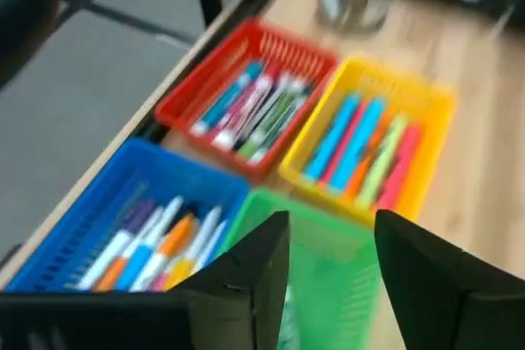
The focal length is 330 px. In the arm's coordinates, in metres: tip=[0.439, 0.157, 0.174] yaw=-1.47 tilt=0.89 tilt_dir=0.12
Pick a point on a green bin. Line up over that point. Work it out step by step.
Green bin: at (334, 279)
Where the gripper would land: (323, 311)
Error right in the picture ≈ 0.011 m
Error up in the picture ≈ 0.026 m
Picture right, in the arm's axes = (cos(yaw), sin(yaw)) = (cos(-1.47), sin(-1.47)) = (0.101, -0.995)
Picture up, in the arm's axes = (-sin(yaw), cos(yaw)) = (0.995, 0.101)
Move = error right · picture right + error up · picture up = 0.011 · (0.101, -0.995) + 0.026 · (0.995, 0.101) = (0.027, -0.008) m
Goal = tip + move = (0.439, 0.157) + (0.027, -0.008) = (0.466, 0.149) m
Distance to move = √(0.027² + (-0.008)²) = 0.028 m
Lined up already (within 0.02 m)? 0.028 ≥ 0.02, so no
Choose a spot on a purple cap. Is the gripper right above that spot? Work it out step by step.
Purple cap: at (143, 210)
Where the gripper would land: (323, 311)
Error right in the picture ≈ -0.154 m
Error up in the picture ≈ 0.077 m
Picture right, in the arm's axes = (cos(yaw), sin(yaw)) = (cos(-1.47), sin(-1.47)) = (0.101, -0.995)
Picture up, in the arm's axes = (-sin(yaw), cos(yaw)) = (0.995, 0.101)
Move = error right · picture right + error up · picture up = -0.154 · (0.101, -0.995) + 0.077 · (0.995, 0.101) = (0.061, 0.161) m
Goal = tip + move = (0.439, 0.157) + (0.061, 0.161) = (0.500, 0.318) m
Distance to move = √(0.061² + 0.161²) = 0.172 m
Lined up (within 0.02 m)? 0.172 ≥ 0.02, so no
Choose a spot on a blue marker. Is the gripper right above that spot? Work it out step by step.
Blue marker: at (327, 146)
Where the gripper would land: (323, 311)
Error right in the picture ≈ 0.007 m
Error up in the picture ≈ 0.143 m
Picture right, in the arm's axes = (cos(yaw), sin(yaw)) = (cos(-1.47), sin(-1.47)) = (0.101, -0.995)
Picture up, in the arm's axes = (-sin(yaw), cos(yaw)) = (0.995, 0.101)
Move = error right · picture right + error up · picture up = 0.007 · (0.101, -0.995) + 0.143 · (0.995, 0.101) = (0.143, 0.007) m
Goal = tip + move = (0.439, 0.157) + (0.143, 0.007) = (0.582, 0.164) m
Distance to move = √(0.143² + 0.007²) = 0.143 m
Lined up (within 0.02 m)? 0.143 ≥ 0.02, so no
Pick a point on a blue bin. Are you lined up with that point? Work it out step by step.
Blue bin: at (145, 172)
Where the gripper would land: (323, 311)
Error right in the picture ≈ -0.156 m
Error up in the picture ≈ 0.108 m
Picture right, in the arm's axes = (cos(yaw), sin(yaw)) = (cos(-1.47), sin(-1.47)) = (0.101, -0.995)
Picture up, in the arm's axes = (-sin(yaw), cos(yaw)) = (0.995, 0.101)
Move = error right · picture right + error up · picture up = -0.156 · (0.101, -0.995) + 0.108 · (0.995, 0.101) = (0.092, 0.166) m
Goal = tip + move = (0.439, 0.157) + (0.092, 0.166) = (0.531, 0.323) m
Distance to move = √(0.092² + 0.166²) = 0.190 m
Lined up (within 0.02 m)? 0.190 ≥ 0.02, so no
